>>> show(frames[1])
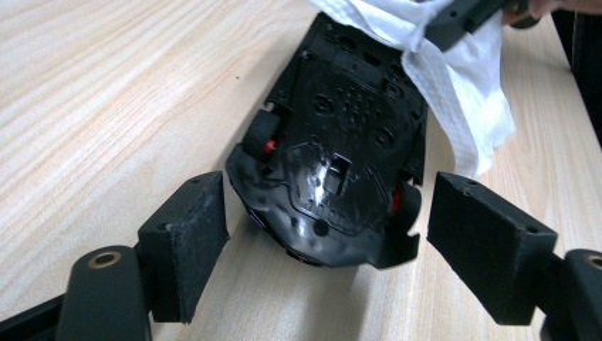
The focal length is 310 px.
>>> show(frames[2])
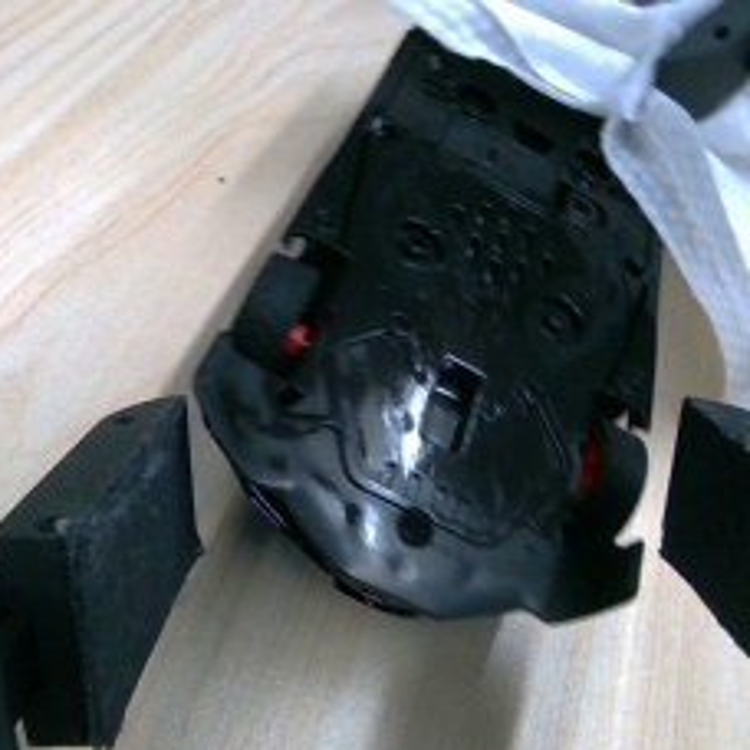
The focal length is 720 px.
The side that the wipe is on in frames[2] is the right.
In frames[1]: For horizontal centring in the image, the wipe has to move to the left.
